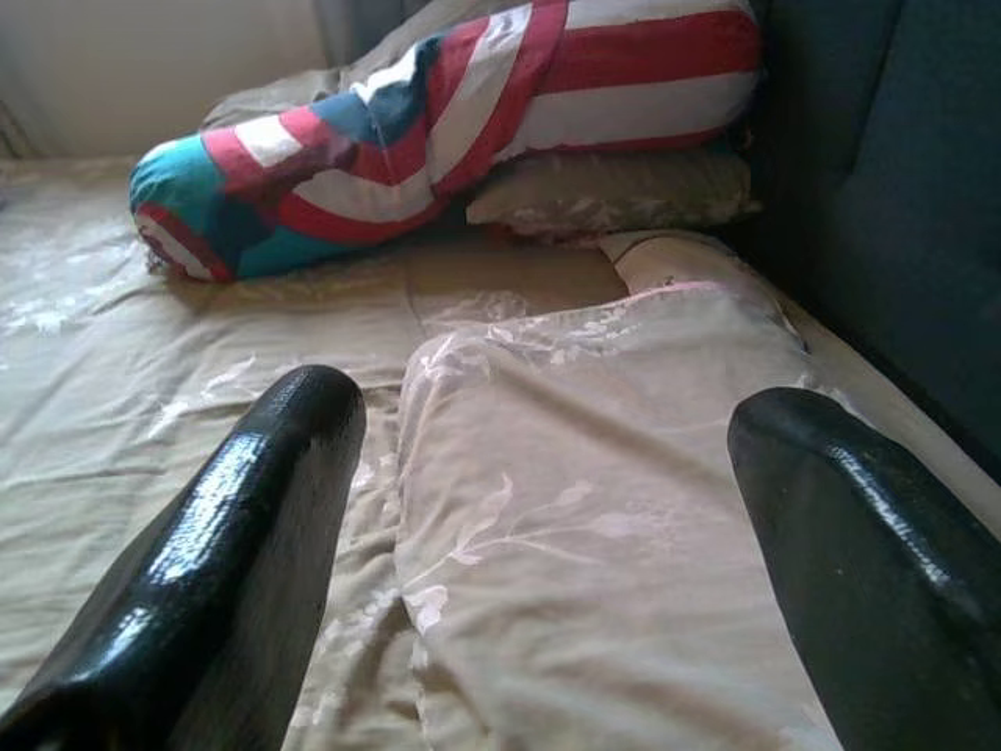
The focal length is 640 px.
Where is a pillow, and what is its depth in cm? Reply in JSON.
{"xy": [548, 194], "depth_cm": 84.7}
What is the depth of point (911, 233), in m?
0.646
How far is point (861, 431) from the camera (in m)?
0.079
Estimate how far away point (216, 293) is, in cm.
84.8
